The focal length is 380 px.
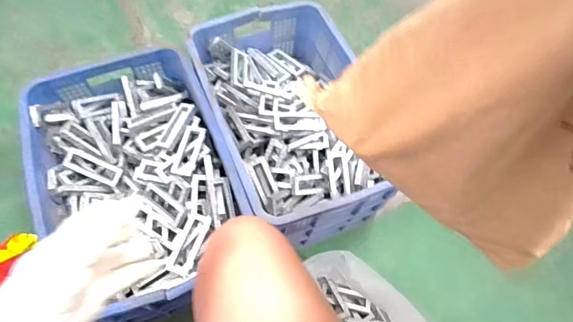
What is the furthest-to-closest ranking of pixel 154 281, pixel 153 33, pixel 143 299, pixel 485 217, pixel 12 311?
pixel 153 33, pixel 154 281, pixel 143 299, pixel 485 217, pixel 12 311

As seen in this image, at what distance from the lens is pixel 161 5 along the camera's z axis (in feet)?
4.241

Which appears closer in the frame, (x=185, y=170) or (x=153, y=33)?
(x=185, y=170)

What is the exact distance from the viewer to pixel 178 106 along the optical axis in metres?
0.839

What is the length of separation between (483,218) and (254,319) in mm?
250

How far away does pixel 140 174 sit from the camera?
0.807 metres

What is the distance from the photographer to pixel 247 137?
0.830 m

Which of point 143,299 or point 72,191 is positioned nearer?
point 143,299

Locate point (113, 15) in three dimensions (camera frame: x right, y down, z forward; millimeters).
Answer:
(-587, -492, 1277)

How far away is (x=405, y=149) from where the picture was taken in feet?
1.014

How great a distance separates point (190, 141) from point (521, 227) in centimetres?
62.5

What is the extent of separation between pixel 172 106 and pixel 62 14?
75.0 centimetres

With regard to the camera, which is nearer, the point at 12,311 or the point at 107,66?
the point at 12,311

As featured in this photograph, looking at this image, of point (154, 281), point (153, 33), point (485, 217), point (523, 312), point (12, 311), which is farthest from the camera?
point (153, 33)

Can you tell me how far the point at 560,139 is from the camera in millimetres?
237

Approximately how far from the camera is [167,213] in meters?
0.777

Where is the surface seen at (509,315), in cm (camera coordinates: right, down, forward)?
(52.8, 36.7, 92.3)

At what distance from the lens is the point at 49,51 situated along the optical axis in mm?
1197

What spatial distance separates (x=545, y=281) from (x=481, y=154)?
92.0 centimetres

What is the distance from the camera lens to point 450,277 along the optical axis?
95.3 cm

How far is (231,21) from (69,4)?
29.34 inches

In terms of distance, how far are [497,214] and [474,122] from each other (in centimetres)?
14.4

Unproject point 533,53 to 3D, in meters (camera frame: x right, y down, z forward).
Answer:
(0.115, -0.050, 0.180)
